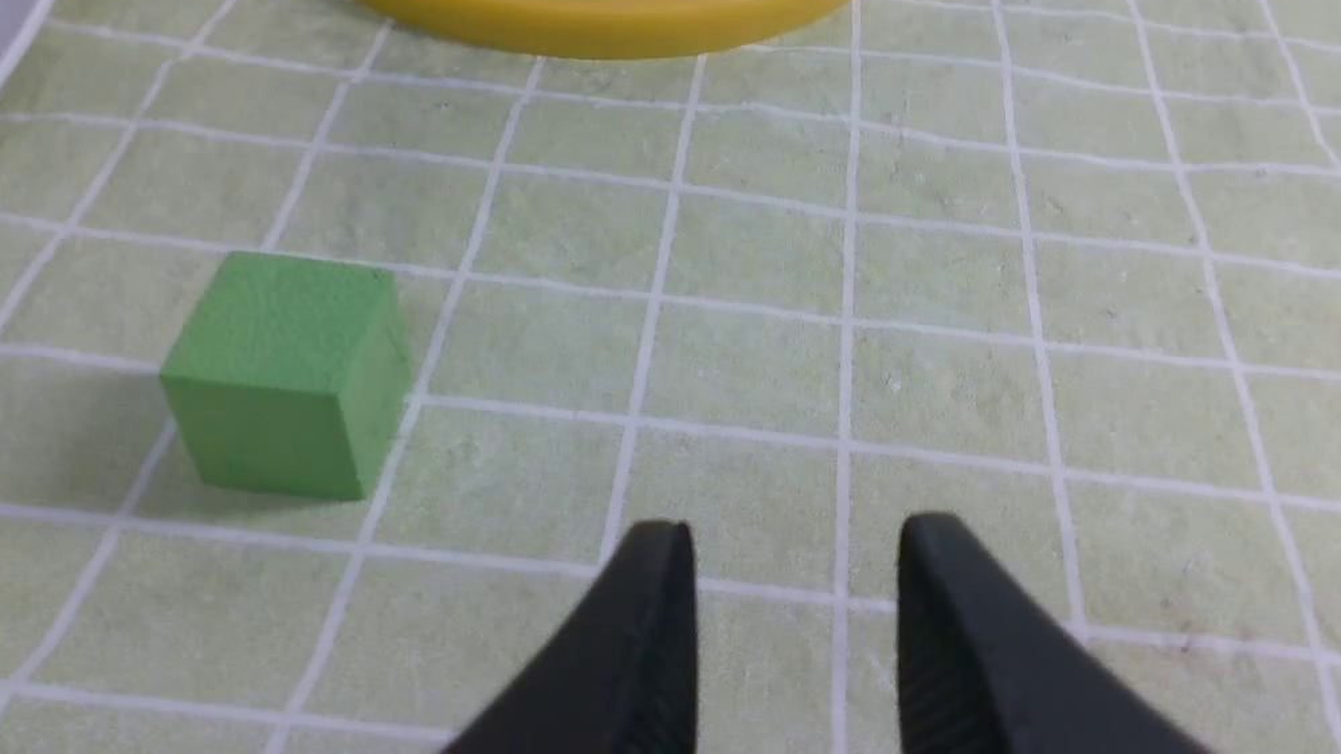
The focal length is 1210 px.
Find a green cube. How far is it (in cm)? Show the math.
Location: (290, 373)
Edges: (165, 360), (408, 391)
Size in the image = √((408 - 165)² + (391 - 360)²) = 245 px
Physical size ≈ 5.0 cm
Depth = focal length · physical size / size in the image = 1210 · 5.0 / 245 = 24.7 cm
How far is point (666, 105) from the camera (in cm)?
35.7
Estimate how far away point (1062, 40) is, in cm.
40.0
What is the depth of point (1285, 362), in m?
0.30
